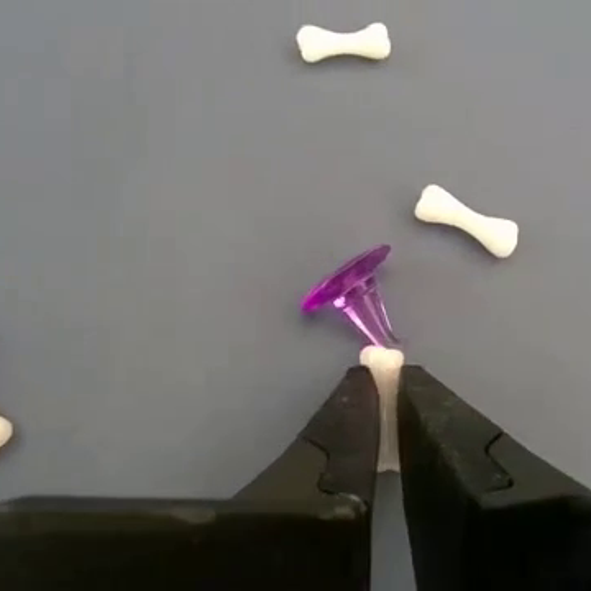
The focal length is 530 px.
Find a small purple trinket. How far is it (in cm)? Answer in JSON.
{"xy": [348, 289], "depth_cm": 10.9}
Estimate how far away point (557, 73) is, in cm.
14.3
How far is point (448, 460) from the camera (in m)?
0.066
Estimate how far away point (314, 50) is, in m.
0.133
